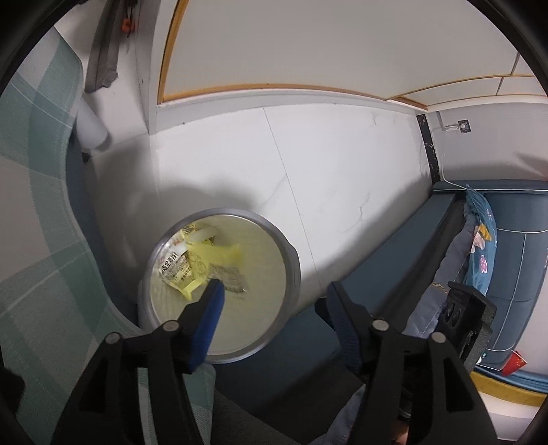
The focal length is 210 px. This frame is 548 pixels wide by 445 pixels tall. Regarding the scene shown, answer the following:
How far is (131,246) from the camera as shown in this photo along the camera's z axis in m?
0.38

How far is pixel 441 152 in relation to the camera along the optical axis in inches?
39.90

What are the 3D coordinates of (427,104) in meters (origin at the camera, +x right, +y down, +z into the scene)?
(0.926, -0.776, 0.829)

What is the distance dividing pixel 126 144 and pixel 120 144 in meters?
0.01

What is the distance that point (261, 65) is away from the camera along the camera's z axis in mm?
276

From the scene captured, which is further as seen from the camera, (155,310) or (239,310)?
(239,310)

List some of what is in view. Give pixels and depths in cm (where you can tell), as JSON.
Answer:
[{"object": "patterned cushion", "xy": [480, 236]}, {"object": "green-and-white checked cloth", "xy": [38, 212]}, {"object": "white cylinder", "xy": [91, 127]}, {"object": "dark blue sofa", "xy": [510, 257]}, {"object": "round grey trash bin", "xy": [291, 260], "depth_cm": 30.3}]

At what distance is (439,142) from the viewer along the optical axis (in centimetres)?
99.4

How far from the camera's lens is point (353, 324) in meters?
0.08

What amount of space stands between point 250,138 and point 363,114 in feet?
1.84

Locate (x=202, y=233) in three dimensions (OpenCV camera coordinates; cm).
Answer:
(-13.3, 0.0, 37.8)

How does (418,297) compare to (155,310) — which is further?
(418,297)

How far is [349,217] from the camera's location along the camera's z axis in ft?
2.29

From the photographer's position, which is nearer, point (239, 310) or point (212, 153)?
point (239, 310)

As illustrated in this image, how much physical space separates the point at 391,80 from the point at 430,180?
3.269ft

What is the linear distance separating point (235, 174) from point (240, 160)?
4.0cm

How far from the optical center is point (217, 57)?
21.3 cm

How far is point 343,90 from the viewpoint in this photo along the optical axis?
1.633 ft
